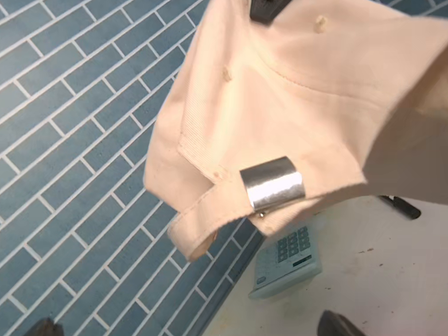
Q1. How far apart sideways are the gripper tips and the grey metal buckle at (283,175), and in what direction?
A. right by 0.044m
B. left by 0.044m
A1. A

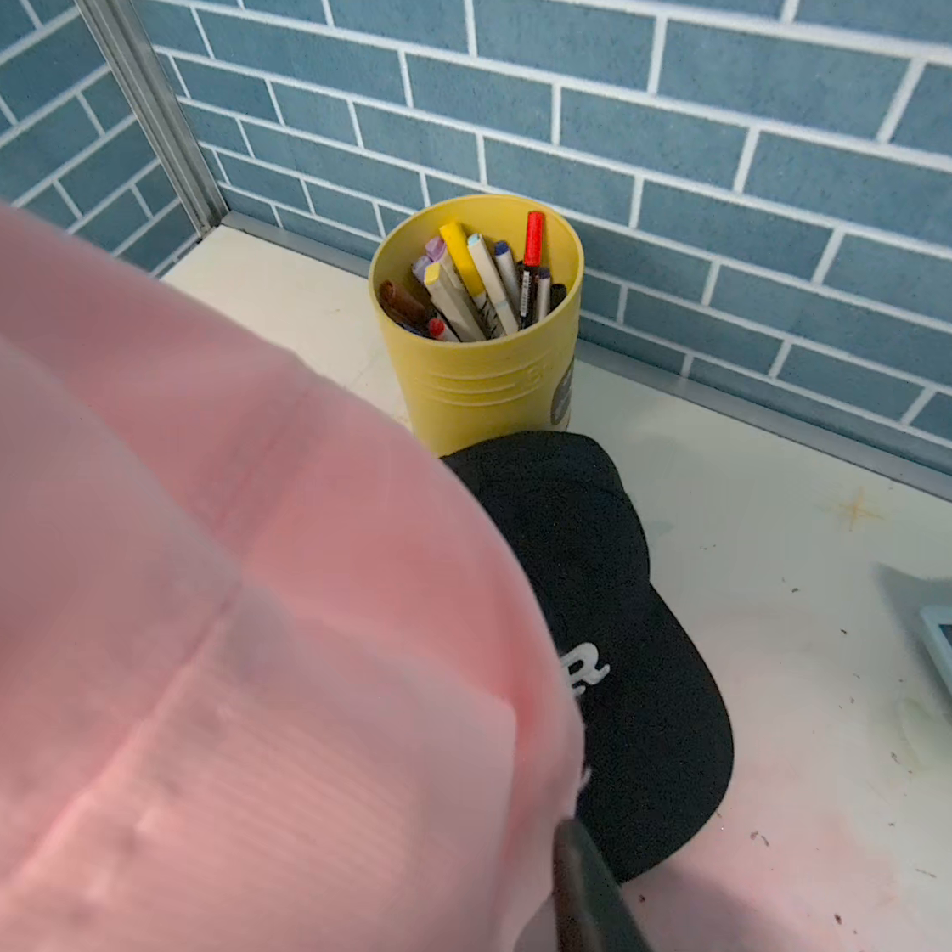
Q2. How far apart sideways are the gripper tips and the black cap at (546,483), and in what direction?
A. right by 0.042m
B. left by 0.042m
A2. A

